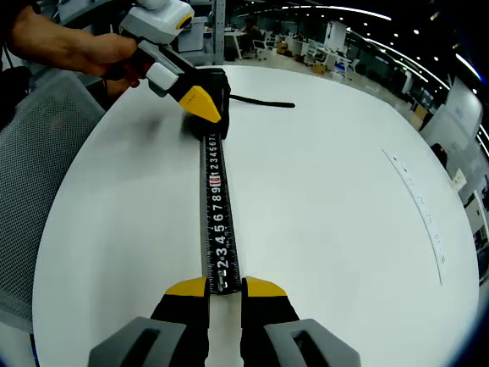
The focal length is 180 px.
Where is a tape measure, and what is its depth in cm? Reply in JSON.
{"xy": [221, 266], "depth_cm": 11.7}
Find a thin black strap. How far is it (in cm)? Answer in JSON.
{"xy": [234, 97], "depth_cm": 31.2}
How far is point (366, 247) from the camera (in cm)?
14.7
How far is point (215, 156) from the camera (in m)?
0.195
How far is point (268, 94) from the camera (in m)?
0.345
